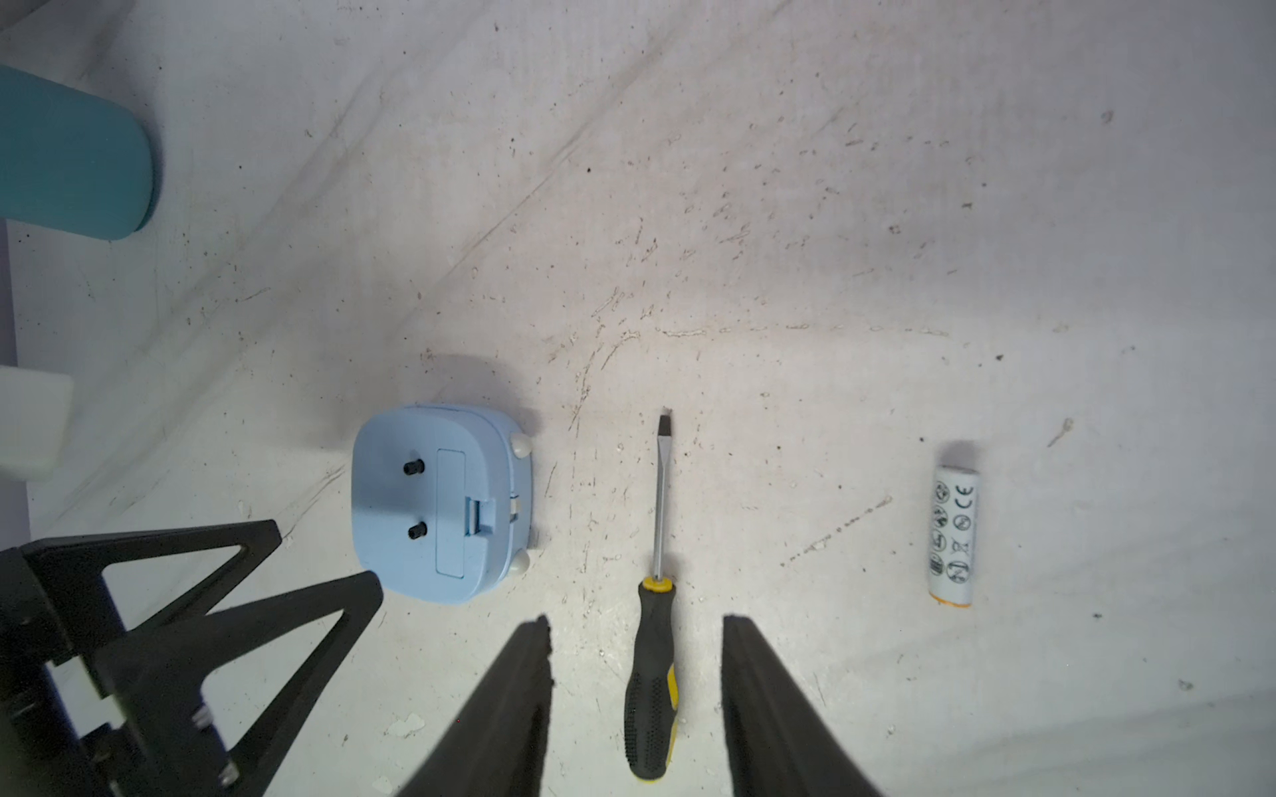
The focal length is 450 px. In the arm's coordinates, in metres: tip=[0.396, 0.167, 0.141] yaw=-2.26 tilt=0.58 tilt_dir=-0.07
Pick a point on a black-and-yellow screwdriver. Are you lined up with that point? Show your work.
Black-and-yellow screwdriver: pixel (653, 687)
Spot straight below the gripper: (726, 506)
Gap right in the image: about -0.029 m
Gap up in the image: about -0.075 m
Image right, in the arm's axes = (cos(yaw), sin(yaw)) = (cos(-2.26), sin(-2.26)) = (-0.636, -0.772)
Image up, in the arm's axes = (-sin(yaw), cos(yaw)) = (0.772, -0.636)
Move = gap right * image right + gap up * image up = -0.029 * (-0.636, -0.772) + (-0.075) * (0.772, -0.636) = (-0.039, 0.070) m
Goal = tip + move = (0.396, 0.167) + (-0.039, 0.070) = (0.357, 0.237) m
Distance to move = sqrt((-0.039)^2 + 0.070^2) = 0.080 m
Lined up (within 0.02 m)? 0.080 >= 0.02, so no
